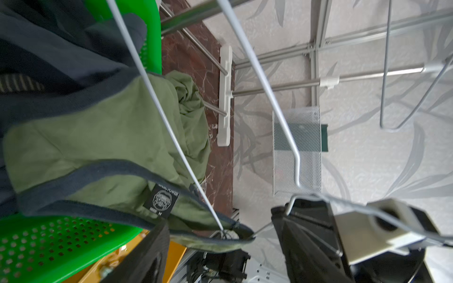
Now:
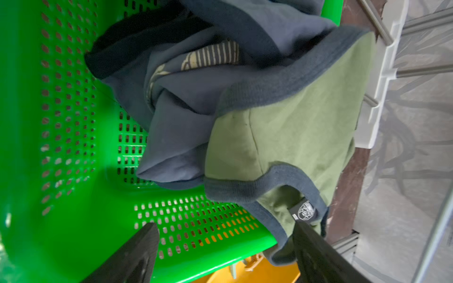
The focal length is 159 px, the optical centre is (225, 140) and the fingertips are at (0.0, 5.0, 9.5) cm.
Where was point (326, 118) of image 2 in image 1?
[138, 124]
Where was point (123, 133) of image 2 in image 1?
out of view
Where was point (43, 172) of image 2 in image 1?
out of view
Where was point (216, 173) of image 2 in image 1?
[24, 184]
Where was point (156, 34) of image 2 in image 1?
out of view
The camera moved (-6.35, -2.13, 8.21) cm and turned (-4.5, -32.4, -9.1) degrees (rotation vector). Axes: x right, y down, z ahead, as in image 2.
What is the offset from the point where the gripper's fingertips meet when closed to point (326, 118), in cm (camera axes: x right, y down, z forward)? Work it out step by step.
Match in image 1: (138, 124)
Lens distortion: small
Without the rotation = (138, 124) rotated by (4.5, 32.4, 9.1) degrees = (239, 108)
Parallax in x = 239 - 326 = -87 px
Pixels from centre = 239 - 225 = 14 px
Depth = (focal length * move right - pixels from centre * move ahead) / parallax = (159 * (-6.35) - 14 * 8.21) / (-87) = (-1009.65 - 114.94) / (-87) = -1124.59 / (-87) = 12.9 cm
Right of the camera = (x - centre x) * depth / focal length = (326 - 225) * 12.9 / 159 = 8.2 cm
Down from the camera = (y - centre y) * depth / focal length = (118 - 140) * 12.9 / 159 = -1.8 cm
Offset = (right, down, depth) - fingertips = (8.2, -1.8, 12.9) - (0.0, 5.0, 9.5) = (8.2, -6.8, 3.4) cm
Between the fingers? no
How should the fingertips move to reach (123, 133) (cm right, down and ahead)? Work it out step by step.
Match in image 1: out of view, so can't triangulate
Depth ≈ 17.3 cm
Right of the camera = (x - centre x) * depth / focal length = (123 - 225) * 17.3 / 159 = -11.1 cm
Down from the camera = (y - centre y) * depth / focal length = (133 - 140) * 17.3 / 159 = -0.8 cm
Offset = (right, down, depth) - fingertips = (-11.1, -0.8, 17.3) - (0.0, 5.0, 9.5) = (-11.1, -5.8, 7.8) cm
Between the fingers? no
